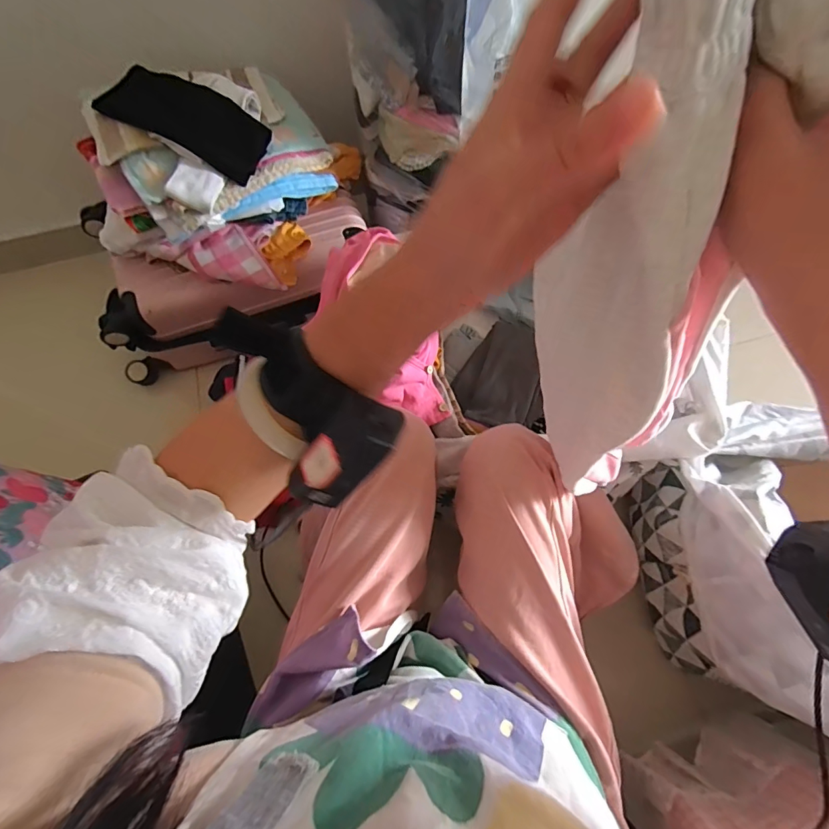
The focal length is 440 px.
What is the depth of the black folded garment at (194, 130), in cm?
77.8
